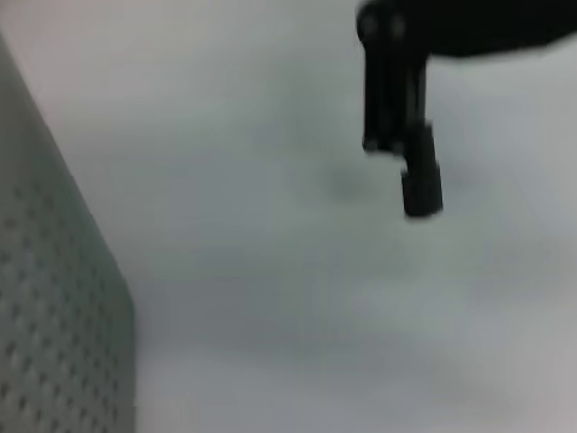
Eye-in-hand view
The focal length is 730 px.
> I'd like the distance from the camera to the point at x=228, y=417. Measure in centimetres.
28.4
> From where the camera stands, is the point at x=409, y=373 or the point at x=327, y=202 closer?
point at x=409, y=373
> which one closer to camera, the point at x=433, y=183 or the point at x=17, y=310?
point at x=17, y=310
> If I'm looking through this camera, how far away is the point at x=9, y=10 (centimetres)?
43.4
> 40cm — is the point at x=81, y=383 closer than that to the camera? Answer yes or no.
yes
